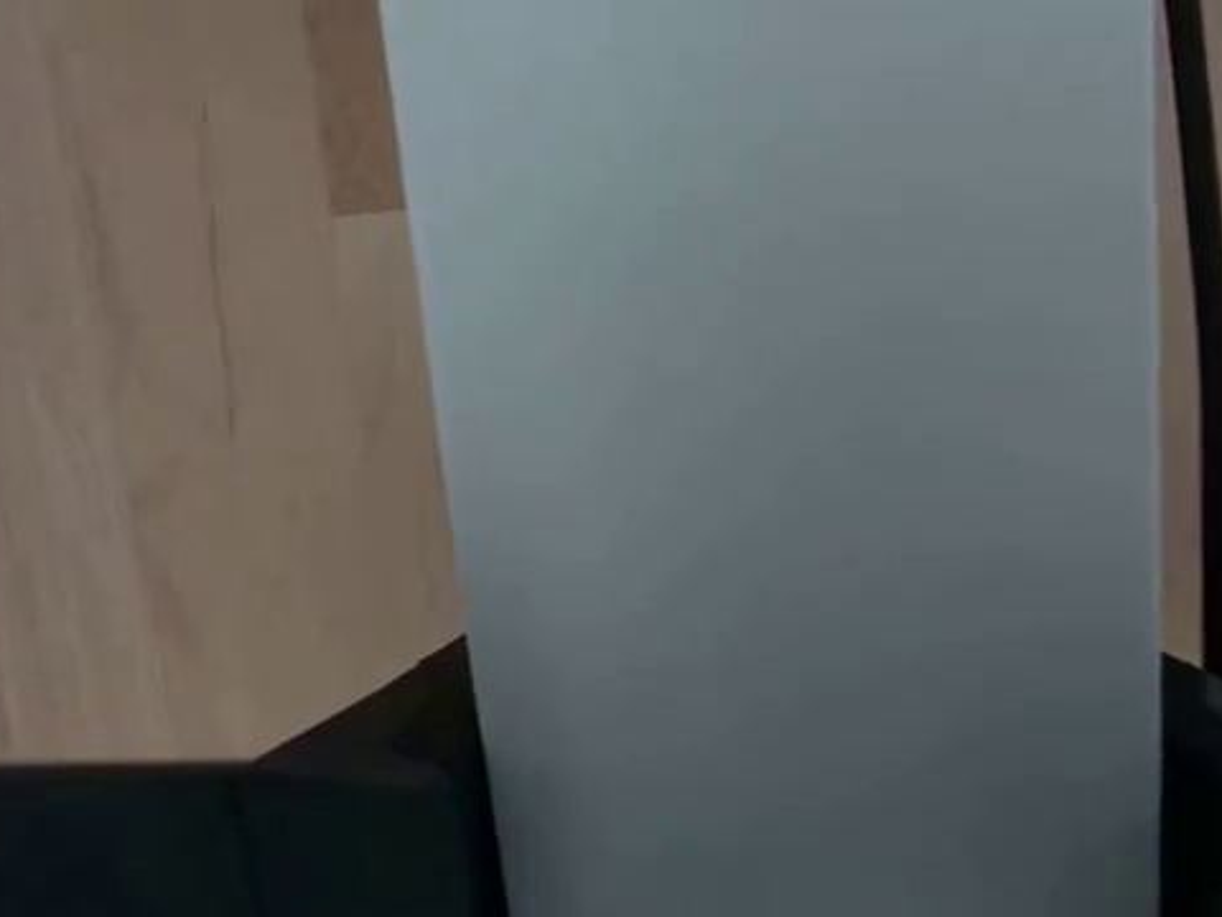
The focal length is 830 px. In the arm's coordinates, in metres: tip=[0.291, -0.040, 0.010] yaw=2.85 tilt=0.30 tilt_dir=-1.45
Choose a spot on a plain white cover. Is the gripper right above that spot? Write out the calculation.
Plain white cover: at (775, 434)
Going straight down, the gripper lands at: (782, 602)
Gap right in the picture ≈ 0.001 m
Gap up in the picture ≈ 0.025 m
Picture right, in the arm's axes = (cos(yaw), sin(yaw)) = (cos(2.85), sin(2.85)) = (-0.958, 0.287)
Picture up, in the arm's axes = (-sin(yaw), cos(yaw)) = (-0.287, -0.958)
Move = gap right × picture right + gap up × picture up = 0.001 × (-0.958, 0.287) + 0.025 × (-0.287, -0.958) = (-0.008, -0.024) m
Goal = tip + move = (0.291, -0.040) + (-0.008, -0.024) = (0.283, -0.064) m
Distance to move = √((-0.008)² + (-0.024)²) = 0.025 m
Lined up (within 0.02 m)? 0.025 ≥ 0.02, so no
